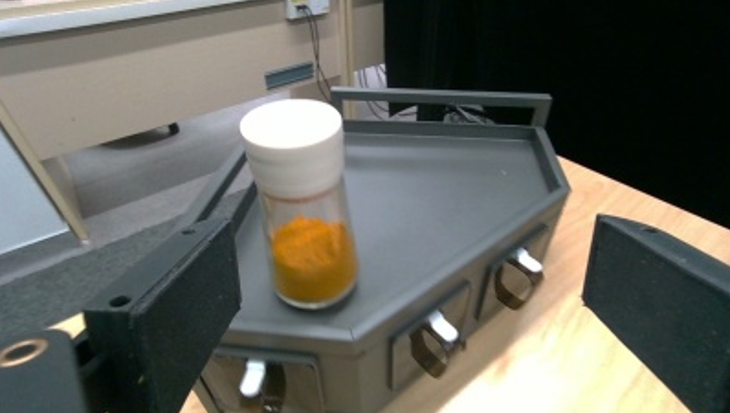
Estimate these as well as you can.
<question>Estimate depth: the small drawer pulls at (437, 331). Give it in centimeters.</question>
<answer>Approx. 27.4 cm.</answer>
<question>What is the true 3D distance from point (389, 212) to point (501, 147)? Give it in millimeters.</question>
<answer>Approx. 166 mm.</answer>
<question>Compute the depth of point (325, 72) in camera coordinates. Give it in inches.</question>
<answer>Approx. 68.9 in.</answer>
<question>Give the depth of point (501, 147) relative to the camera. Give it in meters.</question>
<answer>Approx. 0.437 m.</answer>
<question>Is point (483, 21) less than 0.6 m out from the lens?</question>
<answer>No.</answer>
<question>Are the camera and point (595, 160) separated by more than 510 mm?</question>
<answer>Yes.</answer>
